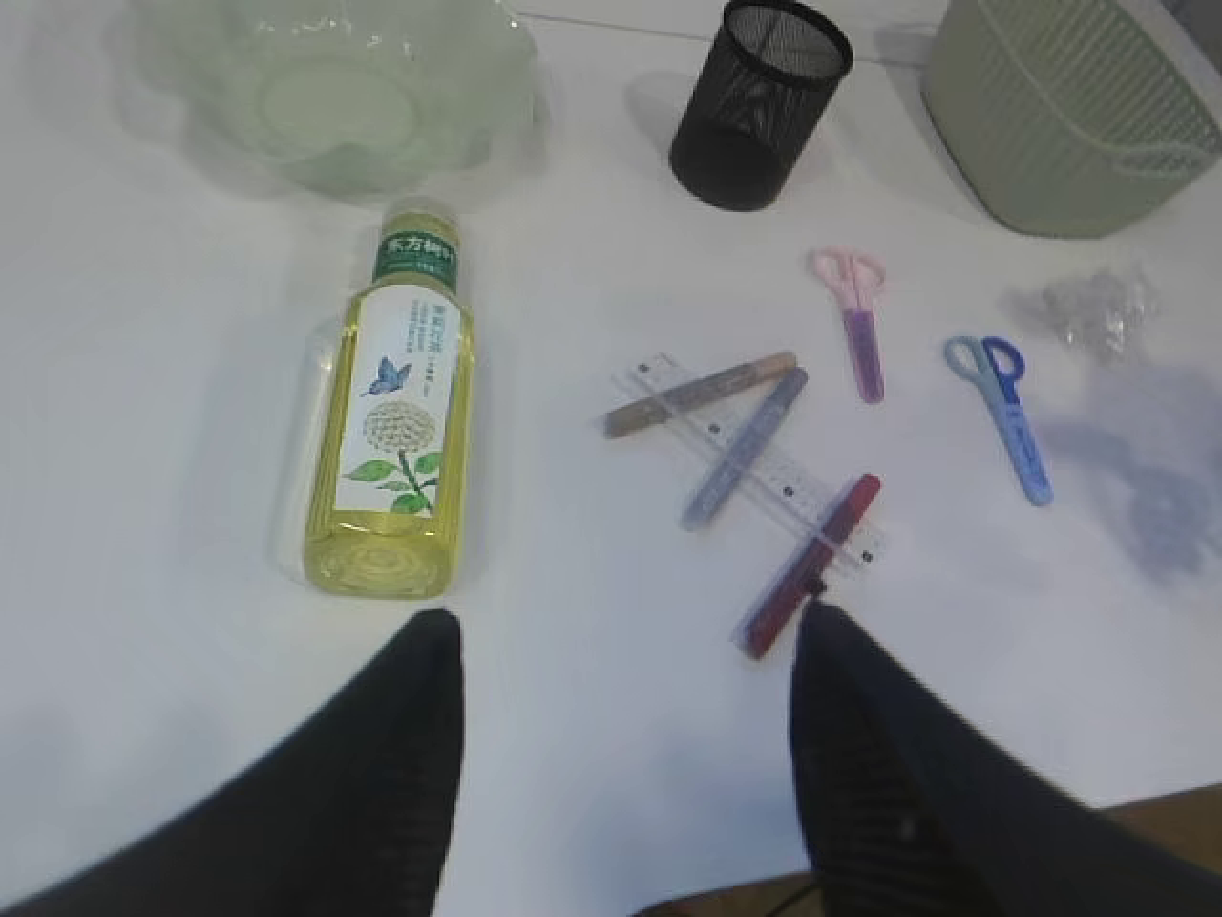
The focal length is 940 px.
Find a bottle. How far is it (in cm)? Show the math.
Position in the image: (384, 526)
Endpoints: (333, 392), (468, 409)
Span in the image = √((468 - 333)² + (409 - 392)²) = 136 px
Real span ≈ 5.5 cm
Depth = focal length · real span / span in the image = 940 · 5.5 / 136 = 38.0 cm
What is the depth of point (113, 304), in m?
0.447
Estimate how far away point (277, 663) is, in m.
0.376
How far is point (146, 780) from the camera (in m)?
0.342
